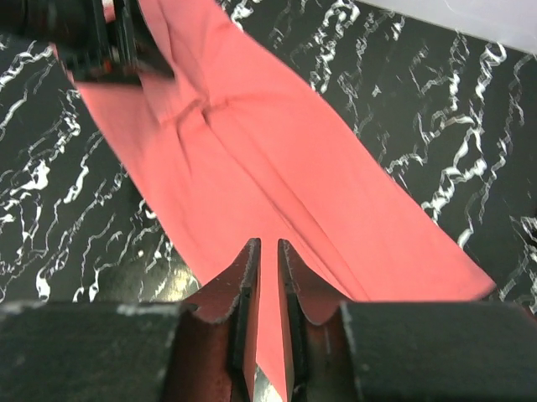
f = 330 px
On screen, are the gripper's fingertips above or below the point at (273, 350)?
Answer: Above
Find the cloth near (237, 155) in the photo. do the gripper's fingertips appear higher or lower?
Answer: Lower
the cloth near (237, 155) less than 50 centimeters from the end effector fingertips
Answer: Yes
